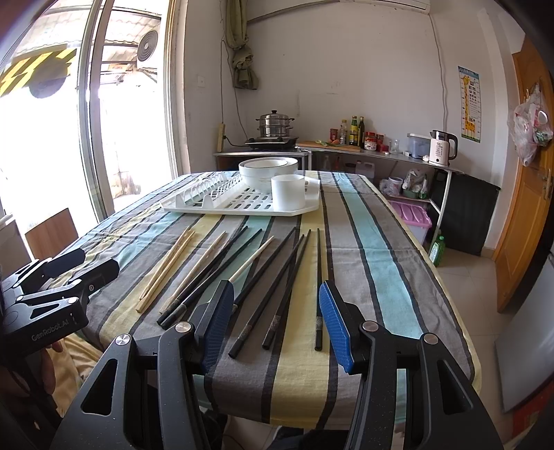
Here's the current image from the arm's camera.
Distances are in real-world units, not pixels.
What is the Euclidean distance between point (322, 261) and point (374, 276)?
2.9 inches

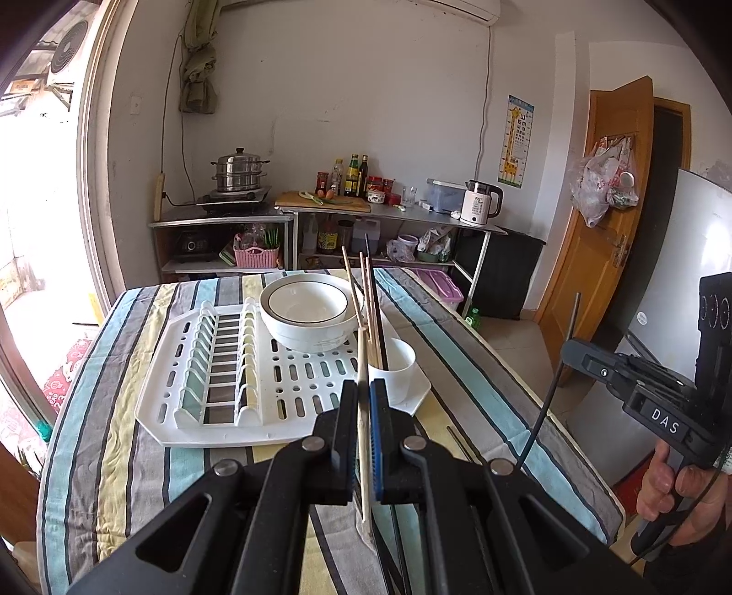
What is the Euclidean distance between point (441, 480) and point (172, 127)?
66.0 inches

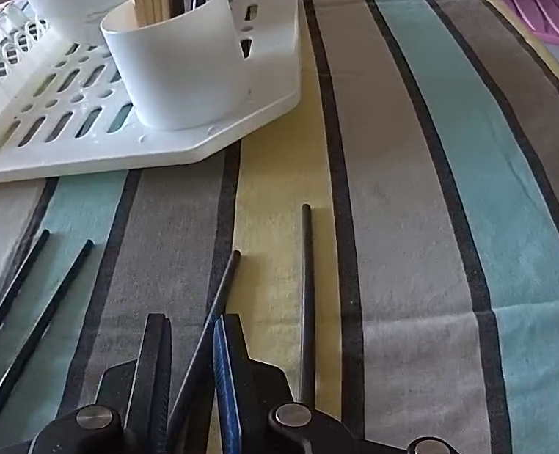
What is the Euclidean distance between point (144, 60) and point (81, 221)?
3.3 inches

